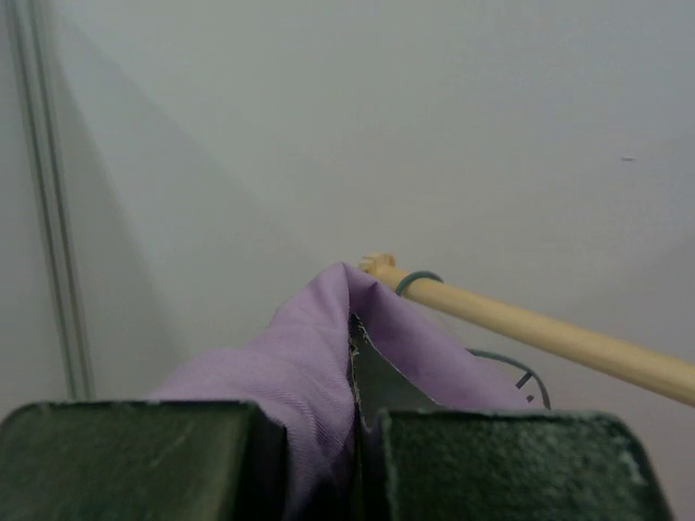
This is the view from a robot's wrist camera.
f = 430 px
<question>Find the distance between the surface at (523, 237) and the camera.
A: 27.3 centimeters B: 54.4 centimeters</question>
<answer>B</answer>
<question>Depth-wise, which is further back, the surface at (535, 97) or the surface at (215, 72)?
A: the surface at (535, 97) B: the surface at (215, 72)</question>
<answer>B</answer>
<question>I need to know which is nearer the camera, the surface at (614, 346) or the surface at (532, 258).
A: the surface at (614, 346) B: the surface at (532, 258)</question>
<answer>A</answer>
<question>From this vantage point, how far off is the surface at (611, 177)?
A: 27.5 centimeters B: 8.2 centimeters C: 50.3 centimeters D: 15.0 centimeters</question>
<answer>C</answer>
<question>How far off is the surface at (163, 334) from whoever took this picture?
A: 42.4 centimeters B: 71.7 centimeters</question>
<answer>B</answer>
